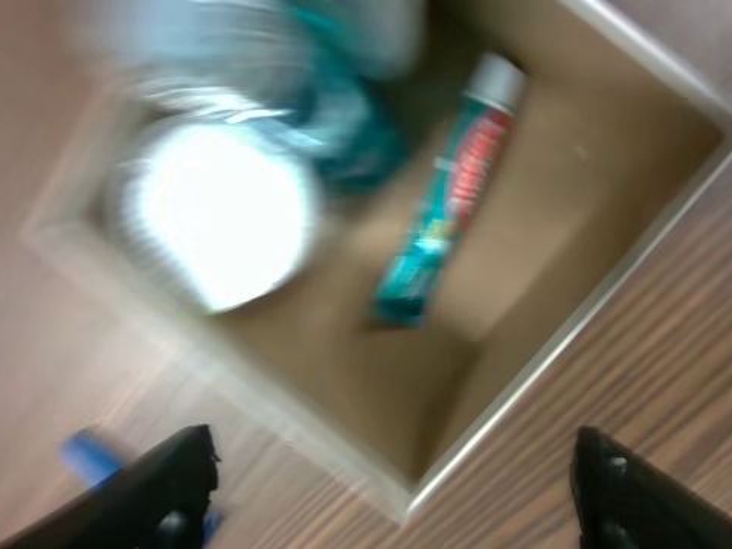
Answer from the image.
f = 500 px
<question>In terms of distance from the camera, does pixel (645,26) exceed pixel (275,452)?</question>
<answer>no</answer>
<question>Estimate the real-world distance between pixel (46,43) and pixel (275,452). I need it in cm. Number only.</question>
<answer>27.5</answer>
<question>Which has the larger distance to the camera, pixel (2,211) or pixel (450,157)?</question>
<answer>pixel (2,211)</answer>
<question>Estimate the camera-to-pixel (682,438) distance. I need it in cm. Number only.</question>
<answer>26.0</answer>
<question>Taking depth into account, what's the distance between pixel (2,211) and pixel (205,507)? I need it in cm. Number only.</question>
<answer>30.9</answer>
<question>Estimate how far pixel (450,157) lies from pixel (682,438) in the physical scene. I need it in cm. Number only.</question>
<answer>19.9</answer>
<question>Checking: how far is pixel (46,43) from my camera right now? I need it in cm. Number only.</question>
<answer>29.4</answer>
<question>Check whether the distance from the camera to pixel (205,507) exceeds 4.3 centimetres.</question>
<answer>yes</answer>
